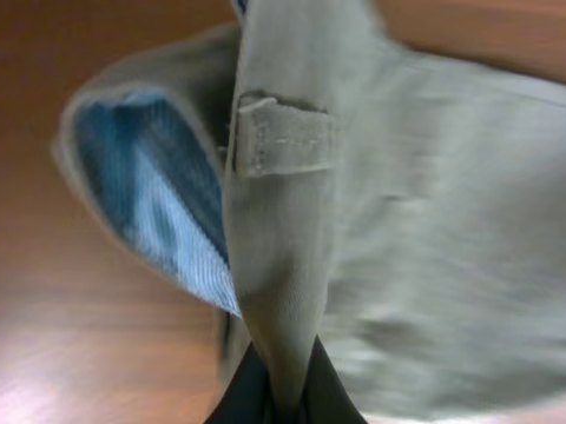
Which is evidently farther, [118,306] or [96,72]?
[118,306]

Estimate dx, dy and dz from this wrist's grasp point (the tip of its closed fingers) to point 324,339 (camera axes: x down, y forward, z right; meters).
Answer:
(0.069, 0.211, 0.033)

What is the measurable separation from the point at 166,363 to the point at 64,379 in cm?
8.4

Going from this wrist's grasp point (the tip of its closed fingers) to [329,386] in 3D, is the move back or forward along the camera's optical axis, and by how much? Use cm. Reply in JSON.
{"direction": "back", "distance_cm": 3.1}

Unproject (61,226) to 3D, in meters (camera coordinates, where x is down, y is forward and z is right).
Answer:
(0.011, 0.290, -0.166)

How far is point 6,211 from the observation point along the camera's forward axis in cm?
28.5

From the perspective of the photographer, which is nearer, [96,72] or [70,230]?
[96,72]

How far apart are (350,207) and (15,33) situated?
260mm

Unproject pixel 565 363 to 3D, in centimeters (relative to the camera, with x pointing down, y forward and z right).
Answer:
(13.7, 33.7, 25.5)

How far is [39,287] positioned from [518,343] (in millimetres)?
402

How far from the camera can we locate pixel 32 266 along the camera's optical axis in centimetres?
29.4

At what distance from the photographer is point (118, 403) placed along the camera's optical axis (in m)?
0.321

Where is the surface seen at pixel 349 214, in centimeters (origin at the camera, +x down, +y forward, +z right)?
(0.2, 28.1, 4.9)

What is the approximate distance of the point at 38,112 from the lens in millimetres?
272

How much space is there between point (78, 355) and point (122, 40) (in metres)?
0.245

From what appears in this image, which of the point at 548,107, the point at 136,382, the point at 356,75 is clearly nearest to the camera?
the point at 356,75

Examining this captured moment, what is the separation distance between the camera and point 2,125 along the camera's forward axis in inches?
10.73

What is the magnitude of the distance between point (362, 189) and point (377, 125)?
0.047 meters

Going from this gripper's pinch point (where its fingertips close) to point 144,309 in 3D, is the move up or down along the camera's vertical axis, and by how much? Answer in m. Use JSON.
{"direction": "down", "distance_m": 0.044}

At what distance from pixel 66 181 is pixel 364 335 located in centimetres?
26.0

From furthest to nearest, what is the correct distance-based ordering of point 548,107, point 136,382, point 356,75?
1. point 136,382
2. point 548,107
3. point 356,75

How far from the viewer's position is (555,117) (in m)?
0.289

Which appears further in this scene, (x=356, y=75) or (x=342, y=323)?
(x=342, y=323)

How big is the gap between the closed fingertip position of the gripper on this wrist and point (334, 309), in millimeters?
213

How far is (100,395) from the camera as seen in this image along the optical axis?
319 mm

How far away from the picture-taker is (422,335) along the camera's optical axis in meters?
0.321

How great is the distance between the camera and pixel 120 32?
26.5 centimetres
